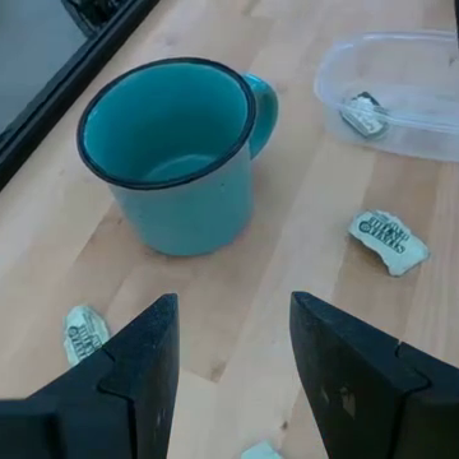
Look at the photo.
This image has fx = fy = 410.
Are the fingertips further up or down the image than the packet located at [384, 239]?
down
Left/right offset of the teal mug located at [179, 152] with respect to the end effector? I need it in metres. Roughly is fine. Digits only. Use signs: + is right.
-0.02
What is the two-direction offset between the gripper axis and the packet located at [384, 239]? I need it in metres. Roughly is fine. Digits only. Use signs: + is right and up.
[0.12, -0.04]
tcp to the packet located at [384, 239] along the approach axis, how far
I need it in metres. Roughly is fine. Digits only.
0.17
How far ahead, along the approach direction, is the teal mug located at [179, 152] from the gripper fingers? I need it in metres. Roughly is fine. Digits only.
0.24
